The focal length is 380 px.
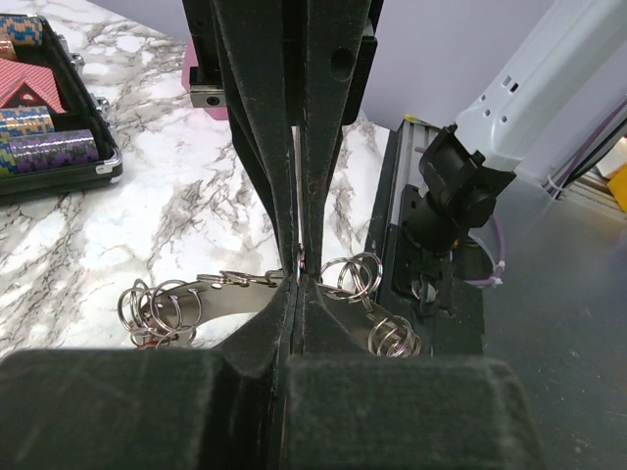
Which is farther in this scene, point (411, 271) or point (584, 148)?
point (584, 148)

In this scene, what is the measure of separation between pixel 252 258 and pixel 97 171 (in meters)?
0.17

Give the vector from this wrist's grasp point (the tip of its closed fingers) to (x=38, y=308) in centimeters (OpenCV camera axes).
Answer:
(-21.2, 3.6, 14.9)

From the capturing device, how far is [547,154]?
0.67 meters

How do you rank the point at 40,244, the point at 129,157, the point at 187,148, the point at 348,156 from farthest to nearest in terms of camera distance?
the point at 348,156 > the point at 187,148 > the point at 129,157 > the point at 40,244

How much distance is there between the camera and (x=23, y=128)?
0.36 meters

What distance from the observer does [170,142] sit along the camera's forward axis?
0.47 metres

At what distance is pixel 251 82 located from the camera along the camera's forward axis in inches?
4.69

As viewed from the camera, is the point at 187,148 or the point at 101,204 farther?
the point at 187,148

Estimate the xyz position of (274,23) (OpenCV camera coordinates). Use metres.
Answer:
(-0.012, -0.063, 0.111)

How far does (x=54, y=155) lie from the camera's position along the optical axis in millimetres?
349

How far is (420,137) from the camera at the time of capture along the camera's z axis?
673 millimetres

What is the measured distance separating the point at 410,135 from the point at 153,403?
27.19 inches

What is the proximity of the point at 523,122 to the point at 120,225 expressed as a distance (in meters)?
0.38

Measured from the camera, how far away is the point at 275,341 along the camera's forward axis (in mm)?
85

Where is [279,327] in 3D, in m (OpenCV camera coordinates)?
(-0.009, 0.022, 0.094)

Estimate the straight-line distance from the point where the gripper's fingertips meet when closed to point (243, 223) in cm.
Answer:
28.4

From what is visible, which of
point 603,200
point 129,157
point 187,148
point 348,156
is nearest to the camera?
point 129,157

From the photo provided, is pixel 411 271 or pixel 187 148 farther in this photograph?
pixel 187 148

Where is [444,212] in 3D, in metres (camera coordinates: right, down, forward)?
(0.141, -0.029, 0.423)

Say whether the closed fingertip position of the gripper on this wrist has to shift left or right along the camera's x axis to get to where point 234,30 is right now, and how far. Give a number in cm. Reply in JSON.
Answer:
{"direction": "left", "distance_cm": 1.7}

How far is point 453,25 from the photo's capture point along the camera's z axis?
0.58 m

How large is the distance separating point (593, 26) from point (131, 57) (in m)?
0.57

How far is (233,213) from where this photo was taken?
0.43m

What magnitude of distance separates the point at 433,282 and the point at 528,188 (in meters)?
0.36

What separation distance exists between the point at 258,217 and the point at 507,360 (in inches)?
12.33

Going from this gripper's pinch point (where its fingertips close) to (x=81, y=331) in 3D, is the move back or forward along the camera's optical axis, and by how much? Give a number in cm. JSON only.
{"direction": "forward", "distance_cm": 14.8}
